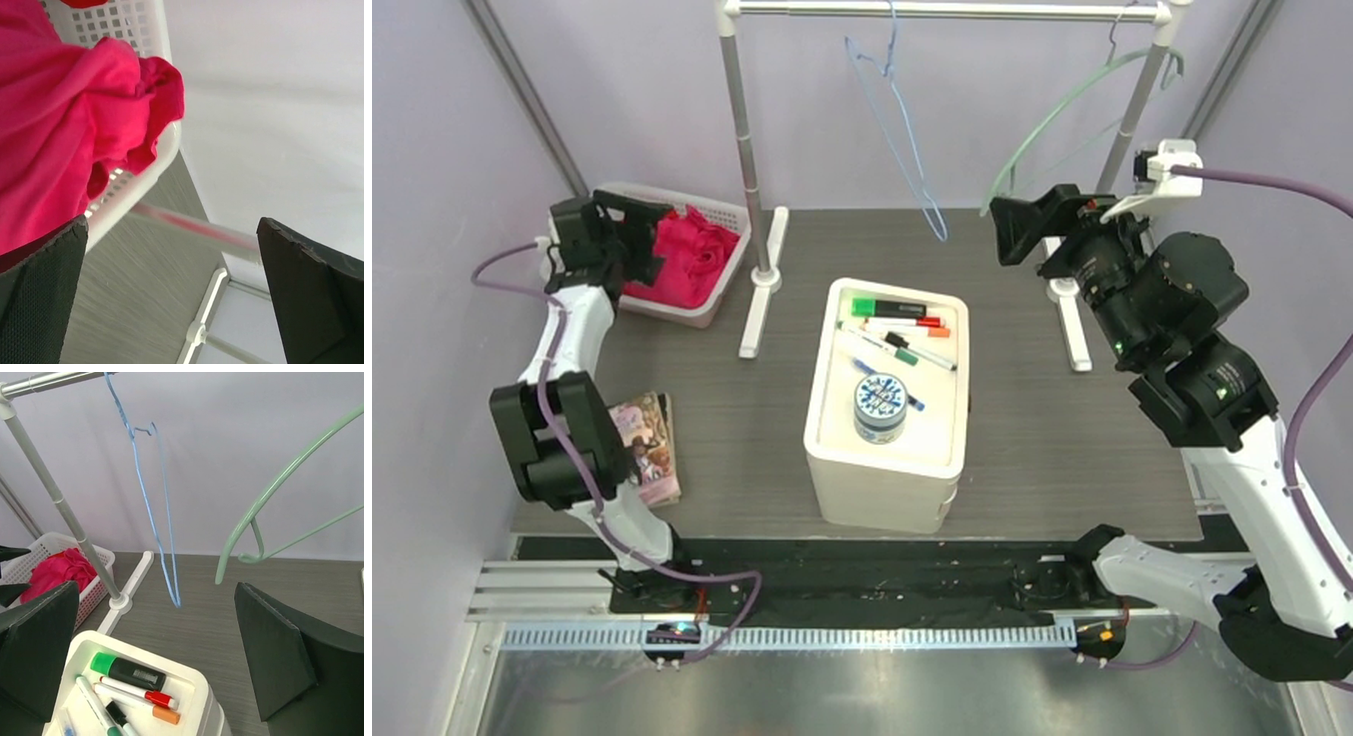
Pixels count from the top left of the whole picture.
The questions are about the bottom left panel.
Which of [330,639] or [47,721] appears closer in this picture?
[330,639]

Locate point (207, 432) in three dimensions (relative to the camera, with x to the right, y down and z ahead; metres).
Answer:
(0.052, -0.244, 0.599)

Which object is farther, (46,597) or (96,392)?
(96,392)

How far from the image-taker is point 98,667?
390mm

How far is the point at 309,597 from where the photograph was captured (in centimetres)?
68.0

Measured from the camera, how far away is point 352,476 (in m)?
0.589

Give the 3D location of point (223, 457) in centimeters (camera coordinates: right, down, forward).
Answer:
(8.6, -20.3, 63.0)

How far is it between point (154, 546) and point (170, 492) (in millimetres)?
218

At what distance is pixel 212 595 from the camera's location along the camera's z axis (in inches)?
29.39

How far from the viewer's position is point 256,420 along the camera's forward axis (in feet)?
1.833

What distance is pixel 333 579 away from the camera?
70.0 centimetres

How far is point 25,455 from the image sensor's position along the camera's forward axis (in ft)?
1.529

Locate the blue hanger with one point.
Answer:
(159, 516)

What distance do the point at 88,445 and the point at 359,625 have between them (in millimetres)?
708

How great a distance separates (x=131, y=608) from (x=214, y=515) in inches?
12.68

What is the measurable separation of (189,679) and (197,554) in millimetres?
531

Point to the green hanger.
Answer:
(277,483)

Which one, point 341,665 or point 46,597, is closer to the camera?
point 341,665

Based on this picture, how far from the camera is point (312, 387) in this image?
1.641 ft
